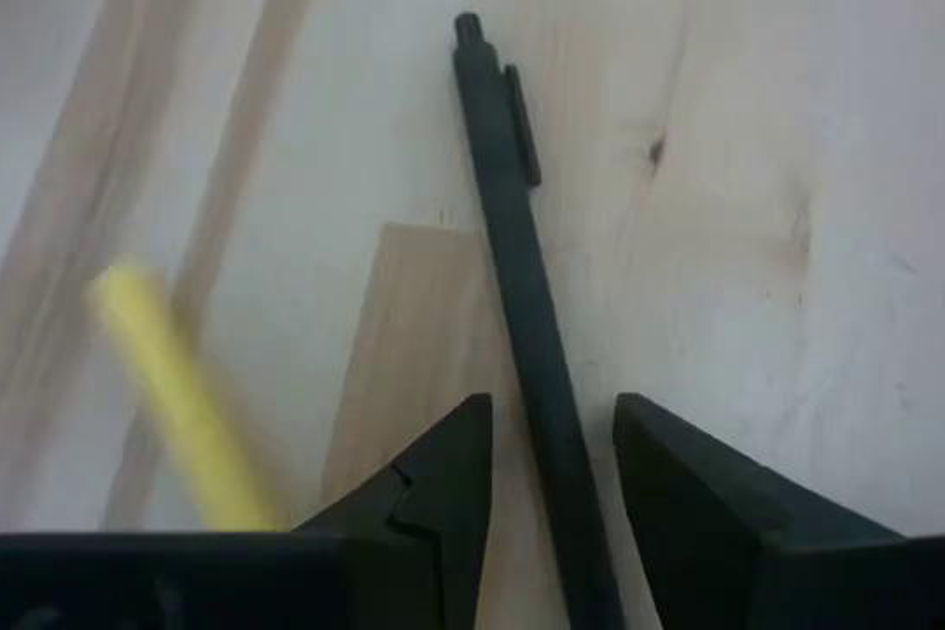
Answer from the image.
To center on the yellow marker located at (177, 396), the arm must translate left.
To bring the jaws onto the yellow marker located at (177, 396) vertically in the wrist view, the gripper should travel 2 millimetres up.
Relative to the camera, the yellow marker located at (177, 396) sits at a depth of 113 millimetres.
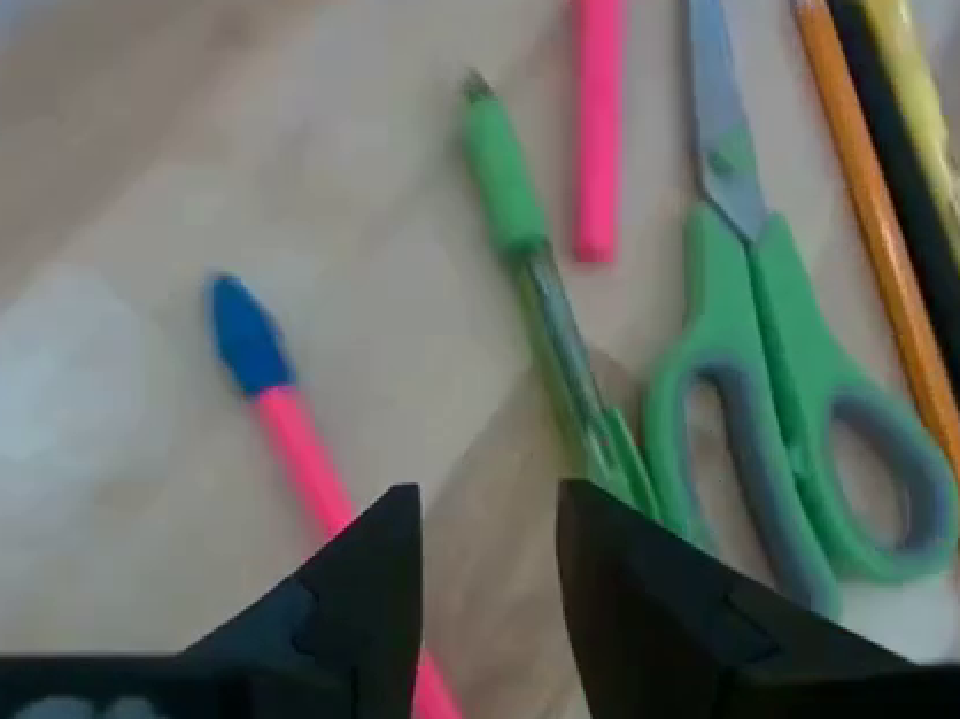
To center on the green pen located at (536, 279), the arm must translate right.
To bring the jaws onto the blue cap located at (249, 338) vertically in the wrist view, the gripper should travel 16 millimetres up.
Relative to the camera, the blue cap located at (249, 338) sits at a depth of 140 millimetres.
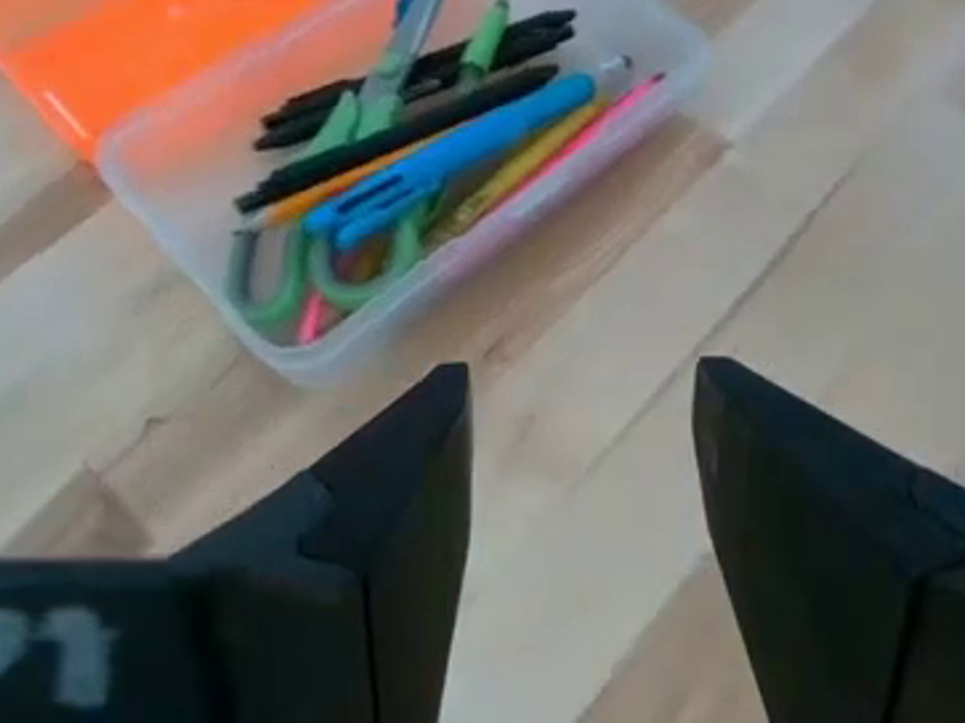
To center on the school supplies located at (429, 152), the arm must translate left.
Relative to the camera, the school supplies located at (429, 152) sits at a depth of 308 millimetres.
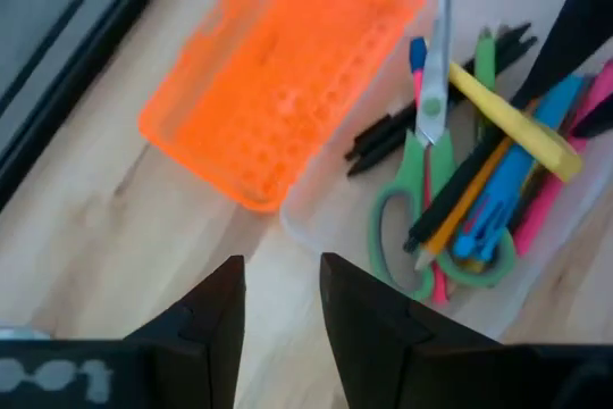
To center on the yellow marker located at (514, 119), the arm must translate right.
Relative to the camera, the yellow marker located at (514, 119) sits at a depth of 195 millimetres.
